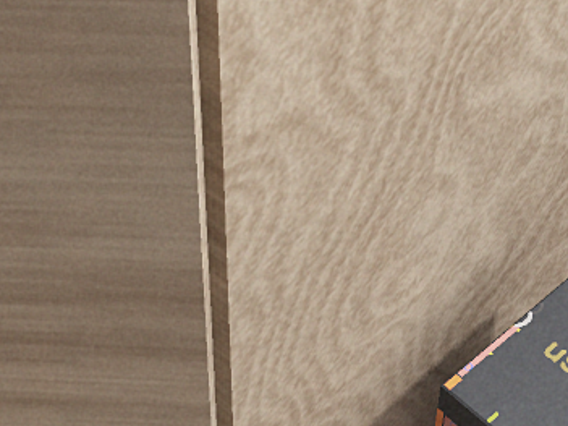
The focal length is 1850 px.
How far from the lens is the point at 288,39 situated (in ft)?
1.408

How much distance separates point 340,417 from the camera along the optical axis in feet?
1.977

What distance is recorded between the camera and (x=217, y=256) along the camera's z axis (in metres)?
0.471

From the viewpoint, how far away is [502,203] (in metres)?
0.611

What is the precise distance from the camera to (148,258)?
0.450 metres

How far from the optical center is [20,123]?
411 mm
